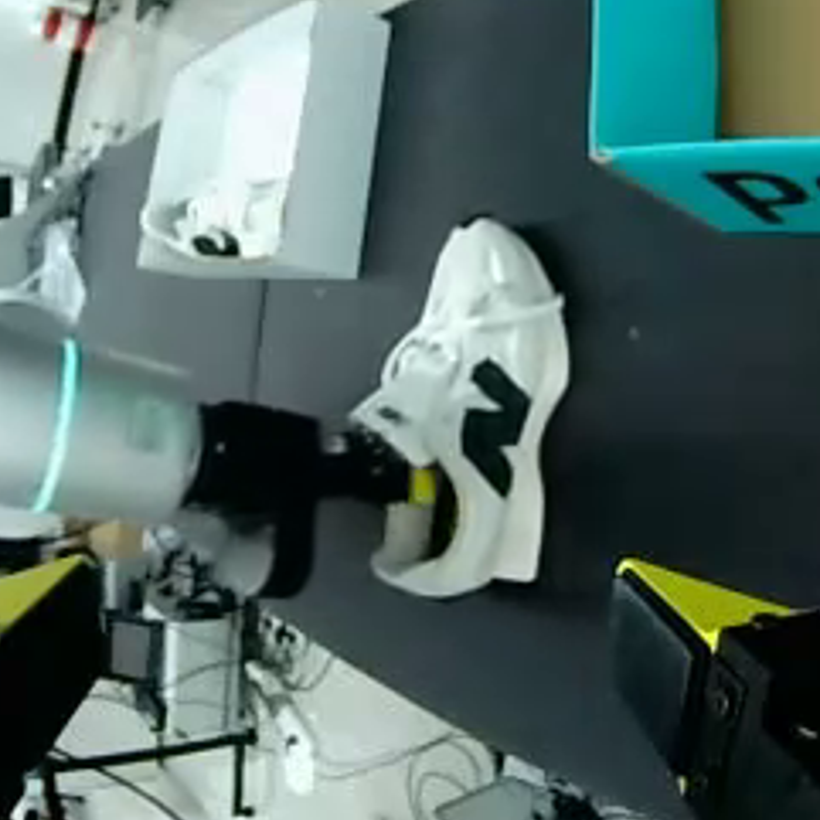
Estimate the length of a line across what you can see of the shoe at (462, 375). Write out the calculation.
Real span ≈ 28.0 cm
Edge pixels: (429, 596), (486, 223)
Apparent span = √((486 − 429)² + (596 − 223)²) = 377 px
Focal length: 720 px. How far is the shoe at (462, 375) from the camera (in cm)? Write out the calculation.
Depth = focal length × real span / apparent span = 720 × 28.0 / 377 = 53.5 cm
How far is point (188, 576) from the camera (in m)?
2.388
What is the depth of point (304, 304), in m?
0.815
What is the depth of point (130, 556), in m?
2.660
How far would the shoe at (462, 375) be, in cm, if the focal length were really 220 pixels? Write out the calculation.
Depth = focal length × real span / apparent span = 220 × 28.0 / 377 = 16.3 cm
